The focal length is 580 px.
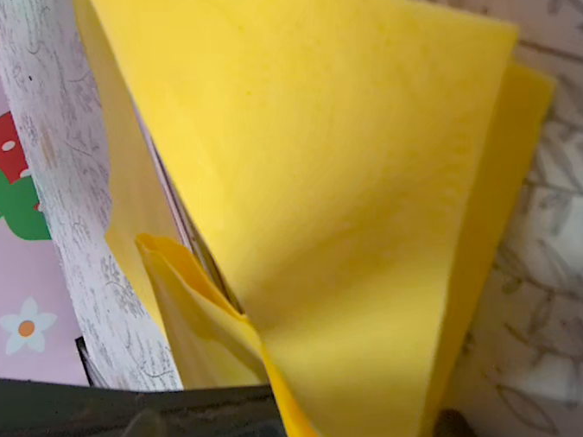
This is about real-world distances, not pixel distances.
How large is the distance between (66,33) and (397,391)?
238 mm

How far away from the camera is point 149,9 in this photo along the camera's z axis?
3.58 inches

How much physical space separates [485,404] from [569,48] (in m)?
0.055

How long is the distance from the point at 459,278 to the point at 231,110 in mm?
41

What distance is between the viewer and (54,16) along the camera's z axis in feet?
0.925

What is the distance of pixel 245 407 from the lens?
14.5 centimetres

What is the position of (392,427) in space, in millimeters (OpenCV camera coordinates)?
(16, 31, 100)

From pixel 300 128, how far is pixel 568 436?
52 mm

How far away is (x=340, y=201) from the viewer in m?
0.084

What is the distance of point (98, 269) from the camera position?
43.0 cm

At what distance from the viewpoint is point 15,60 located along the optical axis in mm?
475

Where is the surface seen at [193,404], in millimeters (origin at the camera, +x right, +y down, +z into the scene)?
(-23, 39, 145)

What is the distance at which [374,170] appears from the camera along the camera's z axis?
0.255ft

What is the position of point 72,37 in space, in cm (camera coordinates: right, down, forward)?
(-10.2, -7.9, 26.3)

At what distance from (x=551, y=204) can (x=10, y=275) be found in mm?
769

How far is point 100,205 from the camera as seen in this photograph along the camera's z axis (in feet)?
1.114

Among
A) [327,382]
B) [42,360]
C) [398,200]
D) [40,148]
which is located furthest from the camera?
[42,360]

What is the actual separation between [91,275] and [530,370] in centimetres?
43.9

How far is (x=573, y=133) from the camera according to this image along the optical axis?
62mm

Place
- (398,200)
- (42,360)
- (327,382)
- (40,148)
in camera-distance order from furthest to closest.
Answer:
(42,360) > (40,148) > (327,382) > (398,200)

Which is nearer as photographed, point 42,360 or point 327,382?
point 327,382

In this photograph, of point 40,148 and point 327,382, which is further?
point 40,148
